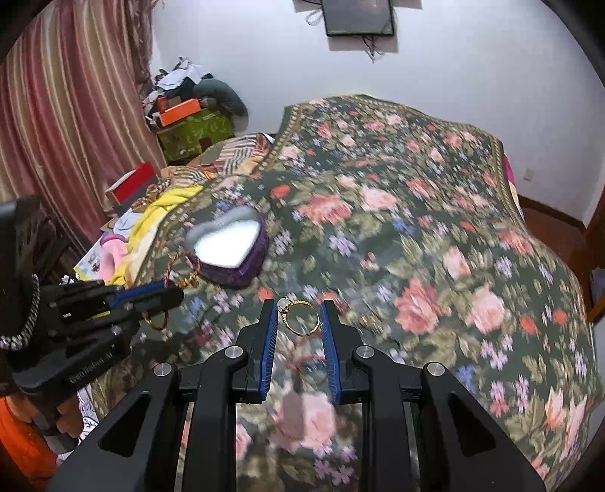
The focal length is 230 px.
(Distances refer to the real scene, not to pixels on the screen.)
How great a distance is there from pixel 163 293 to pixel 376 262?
0.645 ft

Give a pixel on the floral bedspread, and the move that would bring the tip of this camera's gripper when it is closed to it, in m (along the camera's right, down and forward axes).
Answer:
(416,227), offset (0.134, -0.062, 0.105)

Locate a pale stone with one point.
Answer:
[283, 304]

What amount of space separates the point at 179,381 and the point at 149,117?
75.30 inches

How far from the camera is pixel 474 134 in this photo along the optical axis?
51.5 cm

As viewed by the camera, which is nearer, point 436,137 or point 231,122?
point 436,137

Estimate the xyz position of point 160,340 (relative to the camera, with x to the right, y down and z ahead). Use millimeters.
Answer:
(-135, 90, 194)

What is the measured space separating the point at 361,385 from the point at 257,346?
4.0cm

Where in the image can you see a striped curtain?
(57, 114)

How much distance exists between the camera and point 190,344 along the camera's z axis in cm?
19.2

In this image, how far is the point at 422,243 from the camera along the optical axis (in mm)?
222

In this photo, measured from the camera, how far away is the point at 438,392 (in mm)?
51

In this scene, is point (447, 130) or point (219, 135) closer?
point (447, 130)

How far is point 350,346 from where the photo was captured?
8.2 centimetres

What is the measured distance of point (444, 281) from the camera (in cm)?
19.8

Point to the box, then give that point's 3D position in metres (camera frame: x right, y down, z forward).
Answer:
[231, 246], at (-0.070, -0.004, 0.250)

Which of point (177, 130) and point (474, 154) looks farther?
point (177, 130)

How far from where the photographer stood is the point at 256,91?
4.496ft

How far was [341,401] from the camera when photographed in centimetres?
6.3

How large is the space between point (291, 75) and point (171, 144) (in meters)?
0.97

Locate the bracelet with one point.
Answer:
(182,267)

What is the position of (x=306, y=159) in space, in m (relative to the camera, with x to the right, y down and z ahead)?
(0.028, -0.224, 0.545)
